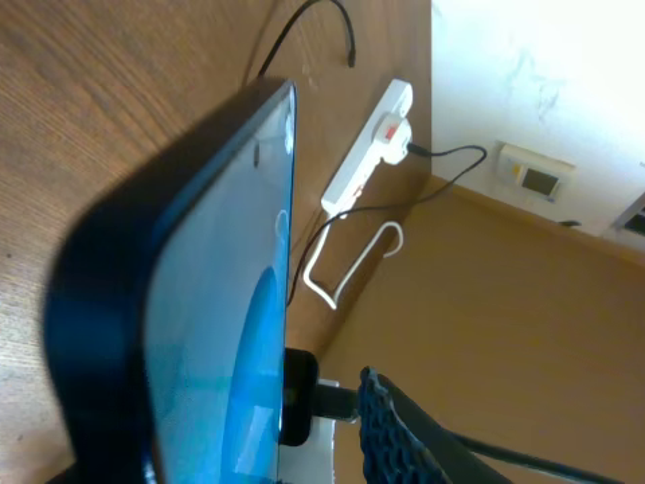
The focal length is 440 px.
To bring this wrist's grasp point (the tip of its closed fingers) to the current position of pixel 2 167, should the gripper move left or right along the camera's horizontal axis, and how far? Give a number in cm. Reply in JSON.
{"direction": "left", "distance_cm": 16.4}

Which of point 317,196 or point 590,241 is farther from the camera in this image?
point 590,241

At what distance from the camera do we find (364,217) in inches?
31.00

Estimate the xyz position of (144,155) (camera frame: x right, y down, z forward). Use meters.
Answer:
(-0.127, -0.062, 0.301)

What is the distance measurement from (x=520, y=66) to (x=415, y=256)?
47.2 centimetres

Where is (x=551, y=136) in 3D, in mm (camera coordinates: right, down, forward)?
(367, -170, 738)

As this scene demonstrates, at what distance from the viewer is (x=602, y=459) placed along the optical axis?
788 millimetres

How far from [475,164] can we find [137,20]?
2.591 feet

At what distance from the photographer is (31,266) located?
26.2 cm

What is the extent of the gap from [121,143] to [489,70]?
588mm

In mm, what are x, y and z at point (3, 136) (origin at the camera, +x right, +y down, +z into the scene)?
(-169, -56, 214)

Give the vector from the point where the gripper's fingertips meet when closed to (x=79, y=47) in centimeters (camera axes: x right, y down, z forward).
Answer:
(-12.5, -14.2, 13.5)

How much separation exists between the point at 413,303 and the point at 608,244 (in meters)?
0.40

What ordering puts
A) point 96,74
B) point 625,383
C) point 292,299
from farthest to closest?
point 625,383 > point 292,299 > point 96,74

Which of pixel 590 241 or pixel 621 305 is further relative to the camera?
pixel 590 241

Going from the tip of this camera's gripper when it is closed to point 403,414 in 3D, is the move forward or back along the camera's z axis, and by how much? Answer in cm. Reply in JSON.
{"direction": "back", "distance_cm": 2.1}

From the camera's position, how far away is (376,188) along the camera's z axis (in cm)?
77.6

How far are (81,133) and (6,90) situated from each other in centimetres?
4.9

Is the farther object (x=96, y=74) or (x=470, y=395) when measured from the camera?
(x=470, y=395)

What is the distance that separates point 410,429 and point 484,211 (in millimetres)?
1008

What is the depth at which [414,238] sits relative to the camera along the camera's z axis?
1.03 m

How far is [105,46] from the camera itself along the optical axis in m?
0.24

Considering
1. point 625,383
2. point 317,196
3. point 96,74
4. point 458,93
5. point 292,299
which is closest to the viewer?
point 96,74

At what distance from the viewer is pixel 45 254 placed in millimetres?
266

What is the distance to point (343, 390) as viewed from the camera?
0.21 metres

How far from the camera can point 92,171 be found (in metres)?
0.27

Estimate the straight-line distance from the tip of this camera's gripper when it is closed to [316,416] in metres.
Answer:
0.13
